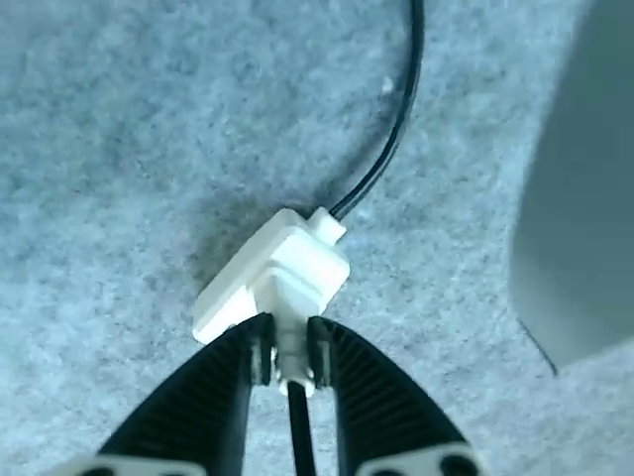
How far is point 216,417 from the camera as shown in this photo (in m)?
0.087

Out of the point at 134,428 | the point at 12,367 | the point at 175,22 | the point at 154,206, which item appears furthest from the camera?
the point at 12,367

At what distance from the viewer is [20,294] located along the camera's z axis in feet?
0.537

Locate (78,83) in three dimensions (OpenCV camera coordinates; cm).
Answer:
(-7.5, -4.7, 13.5)

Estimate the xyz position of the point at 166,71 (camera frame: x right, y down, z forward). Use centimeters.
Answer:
(-4.9, -5.0, 13.5)

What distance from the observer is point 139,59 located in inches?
5.24

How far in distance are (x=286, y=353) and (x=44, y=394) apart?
0.129m

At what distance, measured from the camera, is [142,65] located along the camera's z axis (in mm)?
134

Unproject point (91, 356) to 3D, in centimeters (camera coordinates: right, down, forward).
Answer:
(-9.3, 4.6, 17.6)

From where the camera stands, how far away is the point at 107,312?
0.168 metres

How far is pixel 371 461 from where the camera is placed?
0.260ft

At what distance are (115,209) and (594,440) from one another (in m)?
0.249

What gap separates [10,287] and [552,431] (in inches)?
9.84

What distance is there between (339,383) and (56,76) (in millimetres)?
121

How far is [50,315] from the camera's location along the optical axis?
168 mm

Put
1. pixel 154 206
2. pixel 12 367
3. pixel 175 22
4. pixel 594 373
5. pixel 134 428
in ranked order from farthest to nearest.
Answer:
pixel 594 373 → pixel 12 367 → pixel 154 206 → pixel 175 22 → pixel 134 428

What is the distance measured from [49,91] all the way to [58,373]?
0.360 ft

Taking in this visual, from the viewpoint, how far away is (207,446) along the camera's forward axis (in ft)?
0.265

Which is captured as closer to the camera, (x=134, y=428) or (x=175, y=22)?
(x=134, y=428)

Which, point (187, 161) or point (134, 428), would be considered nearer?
point (134, 428)

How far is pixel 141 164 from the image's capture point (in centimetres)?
14.6

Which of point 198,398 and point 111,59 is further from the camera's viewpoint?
point 111,59

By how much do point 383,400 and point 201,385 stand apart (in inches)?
1.51
